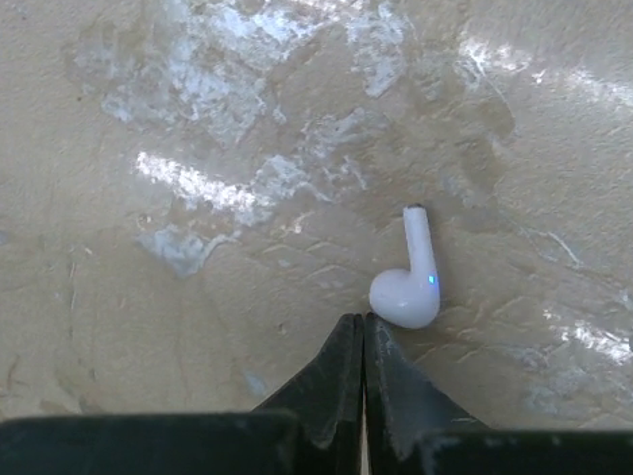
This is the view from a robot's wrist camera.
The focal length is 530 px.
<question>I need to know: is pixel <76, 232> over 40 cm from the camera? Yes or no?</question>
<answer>No</answer>
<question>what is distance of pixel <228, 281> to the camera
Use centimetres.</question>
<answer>16.0 cm</answer>
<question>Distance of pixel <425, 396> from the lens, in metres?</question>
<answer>0.085 m</answer>
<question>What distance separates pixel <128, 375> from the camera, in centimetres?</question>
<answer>17.8 cm</answer>
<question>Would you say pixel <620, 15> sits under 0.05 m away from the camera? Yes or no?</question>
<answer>No</answer>
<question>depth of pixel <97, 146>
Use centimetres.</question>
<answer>16.3 cm</answer>
